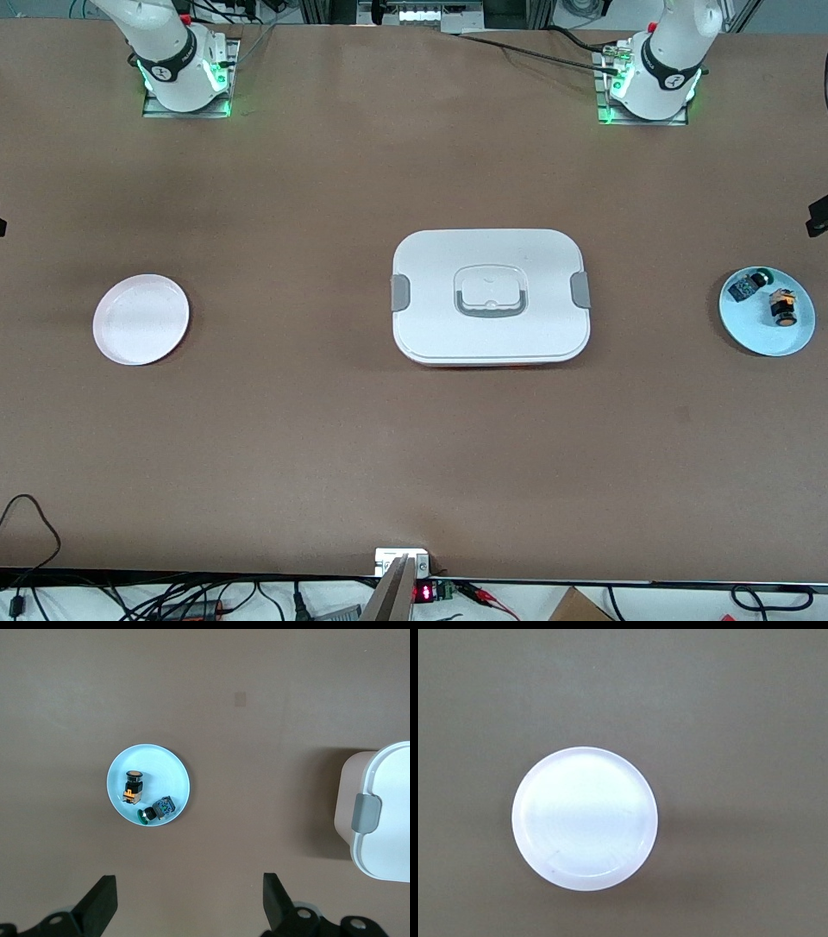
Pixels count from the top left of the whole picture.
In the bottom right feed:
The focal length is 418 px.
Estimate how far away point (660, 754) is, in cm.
52.8
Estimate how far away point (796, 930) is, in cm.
56.5
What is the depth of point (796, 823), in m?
0.540
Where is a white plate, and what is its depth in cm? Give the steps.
Position in the image: (585, 816)
Endpoints: (512, 819), (657, 819)
Apparent size = 657 - 512 = 145 px
Physical size ≈ 18.5 cm
Distance from the camera = focal length * physical size / apparent size = 418 * 18.5 / 145 = 53.3 cm
